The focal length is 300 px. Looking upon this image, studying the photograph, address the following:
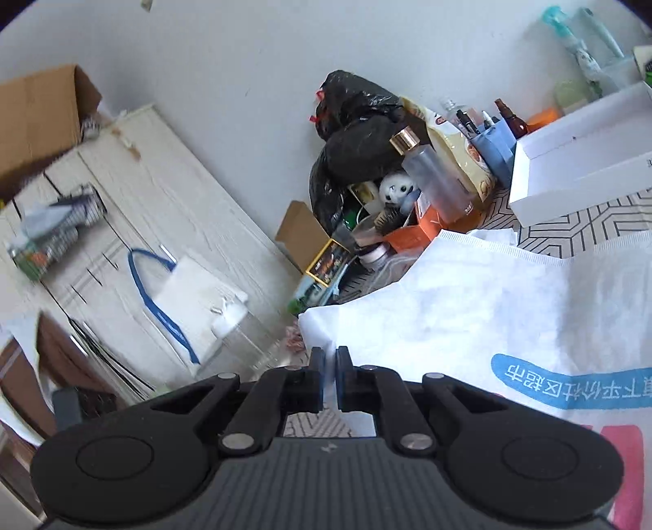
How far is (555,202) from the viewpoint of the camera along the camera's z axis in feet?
0.88

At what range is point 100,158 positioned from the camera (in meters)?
0.83

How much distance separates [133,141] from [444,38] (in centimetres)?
111.7

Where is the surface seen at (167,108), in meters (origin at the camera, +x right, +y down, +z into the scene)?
(-0.657, -0.703, 0.971)

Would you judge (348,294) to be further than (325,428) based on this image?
Yes

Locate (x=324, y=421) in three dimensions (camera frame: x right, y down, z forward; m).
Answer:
(-0.005, 0.169, 0.339)

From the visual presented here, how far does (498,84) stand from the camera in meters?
0.41

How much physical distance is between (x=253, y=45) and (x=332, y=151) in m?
0.45

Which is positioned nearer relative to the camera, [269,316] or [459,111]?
[459,111]

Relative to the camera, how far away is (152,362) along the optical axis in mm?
803

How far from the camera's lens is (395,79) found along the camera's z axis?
20.44 inches

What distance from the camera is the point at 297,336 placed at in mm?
582

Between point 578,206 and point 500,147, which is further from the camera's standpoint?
point 500,147

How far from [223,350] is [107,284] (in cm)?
43.2

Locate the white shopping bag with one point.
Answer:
[469, 310]

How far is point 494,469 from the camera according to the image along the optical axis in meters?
0.04

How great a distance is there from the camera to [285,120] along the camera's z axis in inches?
29.88

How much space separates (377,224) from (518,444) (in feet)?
1.61
